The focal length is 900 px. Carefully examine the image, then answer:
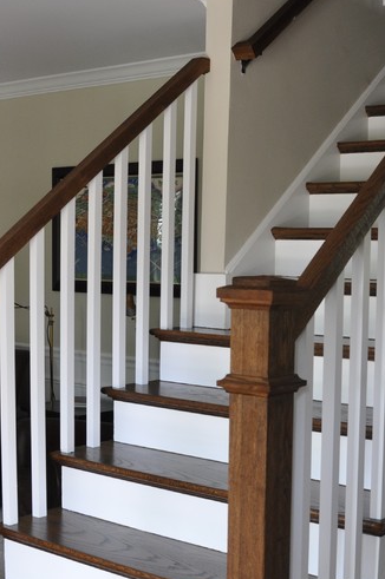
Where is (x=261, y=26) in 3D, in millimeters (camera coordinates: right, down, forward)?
(281, -1061, 3656)

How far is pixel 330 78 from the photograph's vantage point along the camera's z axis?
4.06 m

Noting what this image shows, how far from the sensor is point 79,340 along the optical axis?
5333 mm

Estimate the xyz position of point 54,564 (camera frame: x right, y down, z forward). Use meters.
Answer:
(-0.41, 0.81, 2.66)

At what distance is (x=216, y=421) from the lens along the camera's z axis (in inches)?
116

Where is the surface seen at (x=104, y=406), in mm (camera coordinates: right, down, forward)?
(-483, 648, 4995)

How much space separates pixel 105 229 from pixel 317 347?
2.55 m

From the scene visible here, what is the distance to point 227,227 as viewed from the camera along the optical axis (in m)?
3.56

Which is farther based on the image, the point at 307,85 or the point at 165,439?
the point at 307,85

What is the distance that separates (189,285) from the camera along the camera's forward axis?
353cm

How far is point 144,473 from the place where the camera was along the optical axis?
2.75 m

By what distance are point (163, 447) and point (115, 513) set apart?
31 cm

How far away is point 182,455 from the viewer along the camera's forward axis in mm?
3008

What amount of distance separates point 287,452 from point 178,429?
1206 mm

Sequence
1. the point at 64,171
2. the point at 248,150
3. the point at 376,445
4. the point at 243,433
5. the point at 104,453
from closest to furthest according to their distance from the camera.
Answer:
the point at 243,433 → the point at 376,445 → the point at 104,453 → the point at 248,150 → the point at 64,171

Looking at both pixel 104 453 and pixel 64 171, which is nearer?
pixel 104 453

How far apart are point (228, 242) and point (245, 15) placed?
900 mm

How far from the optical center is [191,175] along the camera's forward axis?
11.2 ft

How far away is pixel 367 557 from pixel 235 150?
177 centimetres

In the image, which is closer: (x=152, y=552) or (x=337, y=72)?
(x=152, y=552)

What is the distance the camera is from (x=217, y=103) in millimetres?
3545

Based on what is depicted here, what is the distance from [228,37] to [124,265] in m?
1.04

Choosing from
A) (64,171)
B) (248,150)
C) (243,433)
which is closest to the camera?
(243,433)
